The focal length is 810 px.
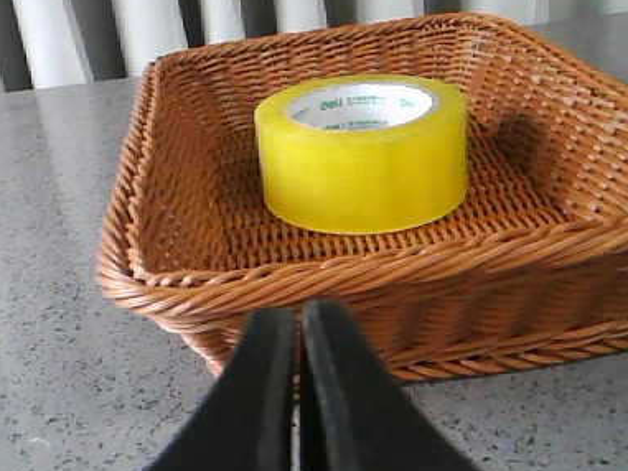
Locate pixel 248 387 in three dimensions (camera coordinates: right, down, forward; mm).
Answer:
(-7, 16, 90)

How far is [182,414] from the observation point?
12.45 inches

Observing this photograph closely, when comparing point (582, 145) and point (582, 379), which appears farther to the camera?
point (582, 145)

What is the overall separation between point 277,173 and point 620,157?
6.48 inches

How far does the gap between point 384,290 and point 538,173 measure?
0.668ft

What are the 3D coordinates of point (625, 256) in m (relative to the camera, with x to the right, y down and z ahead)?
(0.103, 0.007, 0.271)

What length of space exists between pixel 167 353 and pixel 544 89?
0.248 meters

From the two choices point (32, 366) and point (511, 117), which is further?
point (511, 117)

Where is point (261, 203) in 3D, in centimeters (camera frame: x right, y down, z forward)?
(-3.0, -1.8, 45.2)

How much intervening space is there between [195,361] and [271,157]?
117 millimetres

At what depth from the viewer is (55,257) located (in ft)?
1.446

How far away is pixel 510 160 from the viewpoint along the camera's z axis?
46.7 centimetres

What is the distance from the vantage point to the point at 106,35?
2.475 feet

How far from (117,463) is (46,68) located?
53.1cm

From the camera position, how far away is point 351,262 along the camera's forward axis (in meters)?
0.266

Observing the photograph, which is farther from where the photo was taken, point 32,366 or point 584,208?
point 584,208

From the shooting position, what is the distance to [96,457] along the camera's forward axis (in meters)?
0.301

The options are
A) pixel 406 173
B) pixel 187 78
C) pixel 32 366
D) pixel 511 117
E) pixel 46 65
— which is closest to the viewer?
pixel 32 366

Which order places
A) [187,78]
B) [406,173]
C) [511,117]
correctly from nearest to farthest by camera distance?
[406,173] → [511,117] → [187,78]

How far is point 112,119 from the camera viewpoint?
25.29 inches

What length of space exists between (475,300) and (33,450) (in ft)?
0.558

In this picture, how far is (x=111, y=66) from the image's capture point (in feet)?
2.513

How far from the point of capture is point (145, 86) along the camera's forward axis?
1.571 feet
